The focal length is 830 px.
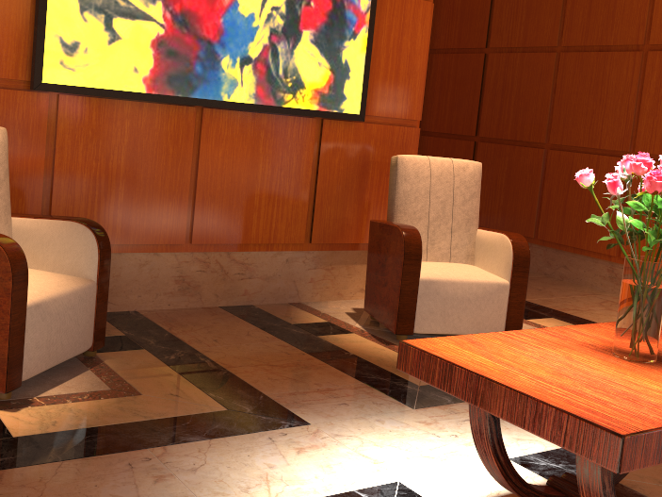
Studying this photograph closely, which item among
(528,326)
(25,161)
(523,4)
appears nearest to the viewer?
(25,161)

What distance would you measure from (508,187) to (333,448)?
4.82m

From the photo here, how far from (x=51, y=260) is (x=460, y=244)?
2359 millimetres

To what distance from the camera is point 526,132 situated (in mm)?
7172

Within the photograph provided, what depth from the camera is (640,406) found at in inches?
79.5

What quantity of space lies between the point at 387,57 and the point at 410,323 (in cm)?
171

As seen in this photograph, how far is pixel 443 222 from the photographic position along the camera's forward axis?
4838mm

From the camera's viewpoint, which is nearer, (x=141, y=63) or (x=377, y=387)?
(x=377, y=387)

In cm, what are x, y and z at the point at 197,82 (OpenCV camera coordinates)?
(-71, -88, 434)

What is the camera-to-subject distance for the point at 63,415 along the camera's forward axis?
296 centimetres

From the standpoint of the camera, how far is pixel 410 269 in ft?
14.4

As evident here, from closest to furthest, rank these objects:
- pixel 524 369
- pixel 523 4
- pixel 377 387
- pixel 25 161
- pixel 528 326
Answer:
pixel 524 369
pixel 377 387
pixel 25 161
pixel 528 326
pixel 523 4

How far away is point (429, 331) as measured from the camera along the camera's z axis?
448cm

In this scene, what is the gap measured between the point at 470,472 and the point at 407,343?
30.0 inches

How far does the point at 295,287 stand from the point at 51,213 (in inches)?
62.7

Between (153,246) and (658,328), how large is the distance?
110 inches

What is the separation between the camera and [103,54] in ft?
13.2

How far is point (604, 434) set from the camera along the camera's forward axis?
1843 mm

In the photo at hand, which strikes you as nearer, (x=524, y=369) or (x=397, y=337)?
(x=524, y=369)

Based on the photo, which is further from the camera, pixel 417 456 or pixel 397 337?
pixel 397 337

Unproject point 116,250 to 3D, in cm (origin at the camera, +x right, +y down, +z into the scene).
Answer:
(-113, 1, 435)

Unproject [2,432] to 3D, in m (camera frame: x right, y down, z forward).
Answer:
(-1.09, 0.61, 2.75)

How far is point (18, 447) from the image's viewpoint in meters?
2.66
